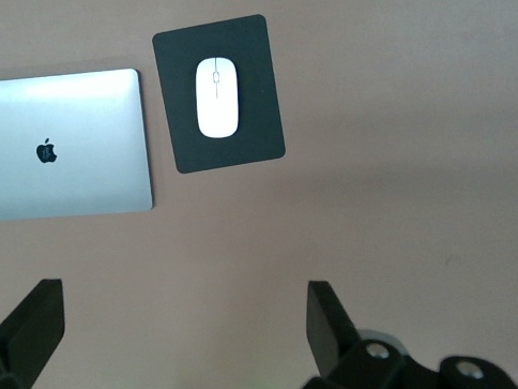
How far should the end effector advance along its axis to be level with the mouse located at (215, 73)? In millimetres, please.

The remaining forward travel before the fingers are even with the mouse located at (215, 73) is 431 mm.

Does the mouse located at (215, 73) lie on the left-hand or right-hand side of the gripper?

To bring the tool in line with the mouse located at (215, 73), nudge it right.

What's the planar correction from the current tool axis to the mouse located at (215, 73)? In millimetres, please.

The sideways and vertical offset from the gripper's axis to the mouse located at (215, 73) is 16 mm to the right and 125 mm up.

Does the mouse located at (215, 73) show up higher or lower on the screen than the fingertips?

The mouse located at (215, 73) is higher in the 2D image.

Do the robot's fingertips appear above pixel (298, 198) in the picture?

No.

